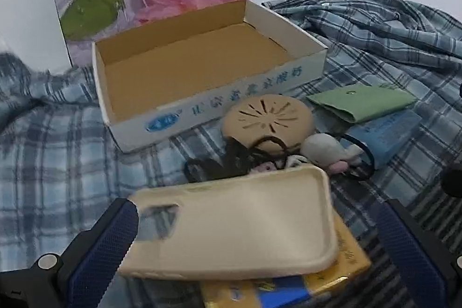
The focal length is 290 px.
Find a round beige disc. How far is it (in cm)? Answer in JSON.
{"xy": [281, 117], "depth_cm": 25.3}
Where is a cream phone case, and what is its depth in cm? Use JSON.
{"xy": [258, 225], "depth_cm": 15.7}
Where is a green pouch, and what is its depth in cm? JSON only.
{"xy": [351, 103], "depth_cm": 24.5}
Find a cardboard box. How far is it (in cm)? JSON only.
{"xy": [170, 75], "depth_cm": 33.0}
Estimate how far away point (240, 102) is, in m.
0.27
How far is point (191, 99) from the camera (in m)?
0.24
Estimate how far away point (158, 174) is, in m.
0.23
